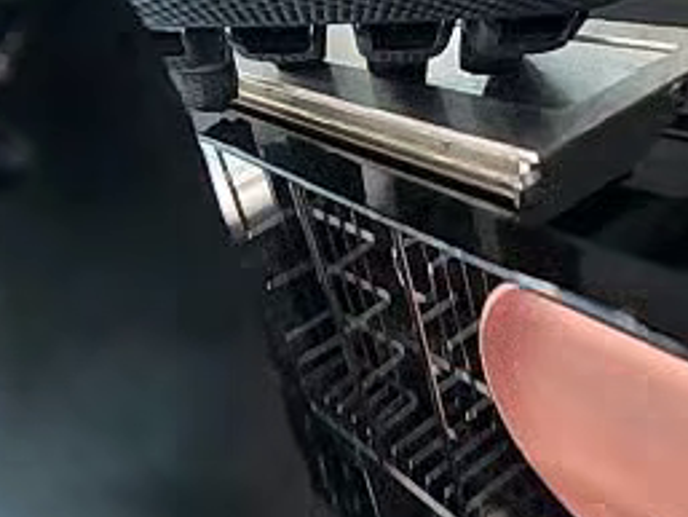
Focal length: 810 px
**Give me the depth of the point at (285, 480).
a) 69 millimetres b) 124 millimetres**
a

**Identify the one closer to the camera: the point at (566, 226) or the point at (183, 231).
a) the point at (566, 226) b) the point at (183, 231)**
b

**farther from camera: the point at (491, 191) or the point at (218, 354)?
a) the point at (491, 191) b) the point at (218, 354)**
a

